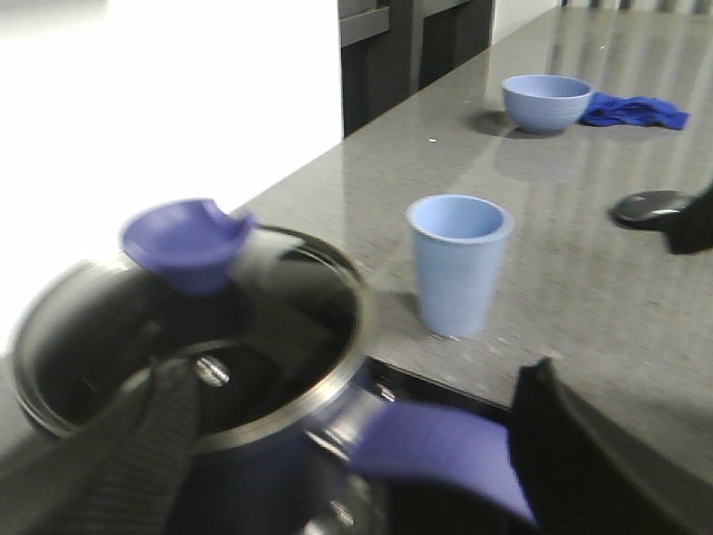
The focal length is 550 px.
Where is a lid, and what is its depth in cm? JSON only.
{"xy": [273, 342], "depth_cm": 26.1}
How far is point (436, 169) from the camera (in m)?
0.813
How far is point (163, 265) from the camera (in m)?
0.235
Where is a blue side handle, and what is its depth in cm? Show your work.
Pixel: (414, 443)
Endpoints: (445, 483), (465, 412)
Size in the image = √((465 − 445)² + (483 − 412)²) = 74 px
Real size ≈ 3.0 cm
Distance from the camera = focal length × real size ÷ size in the image = 550 × 3.0 ÷ 74 = 22.3 cm
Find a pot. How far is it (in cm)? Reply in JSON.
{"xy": [192, 292], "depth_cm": 25.5}
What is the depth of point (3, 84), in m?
0.421
